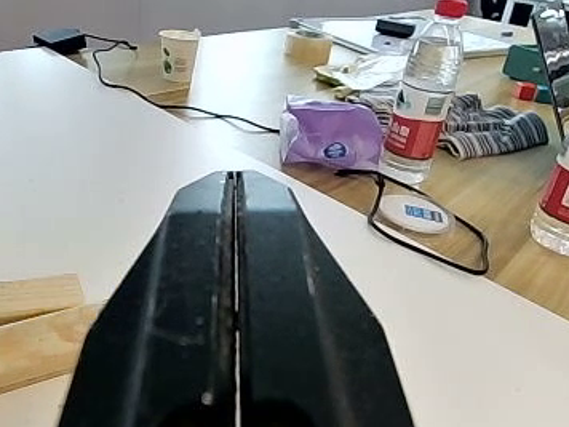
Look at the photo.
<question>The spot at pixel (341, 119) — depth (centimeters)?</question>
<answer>Estimated at 59.0 centimetres.</answer>
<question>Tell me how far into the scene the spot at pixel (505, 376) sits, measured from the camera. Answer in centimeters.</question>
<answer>Around 35.2 centimetres.</answer>
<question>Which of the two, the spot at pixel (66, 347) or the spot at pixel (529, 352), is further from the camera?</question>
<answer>Farther: the spot at pixel (529, 352)</answer>
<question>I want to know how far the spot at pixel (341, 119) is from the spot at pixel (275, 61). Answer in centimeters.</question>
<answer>44.7 centimetres</answer>
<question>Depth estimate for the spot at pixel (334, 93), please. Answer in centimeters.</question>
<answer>Approximately 84.4 centimetres.</answer>
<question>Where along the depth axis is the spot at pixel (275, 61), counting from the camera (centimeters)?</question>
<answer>It's roughly 98.0 centimetres from the lens.</answer>
